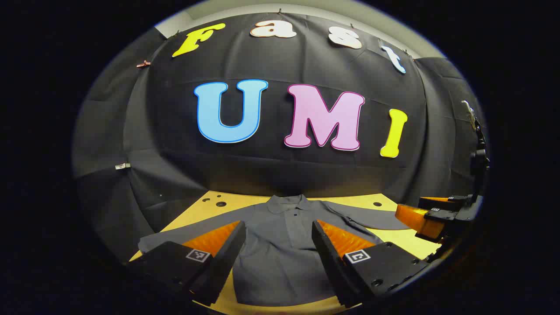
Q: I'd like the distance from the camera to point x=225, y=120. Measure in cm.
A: 54.5 centimetres.
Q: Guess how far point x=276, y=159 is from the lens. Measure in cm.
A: 62.3 centimetres.
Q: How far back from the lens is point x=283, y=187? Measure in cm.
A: 69.8 centimetres.
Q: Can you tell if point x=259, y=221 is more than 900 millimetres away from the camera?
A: Nope.
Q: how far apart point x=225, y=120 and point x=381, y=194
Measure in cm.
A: 99.3 centimetres.
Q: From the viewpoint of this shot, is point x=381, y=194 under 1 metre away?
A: Yep.
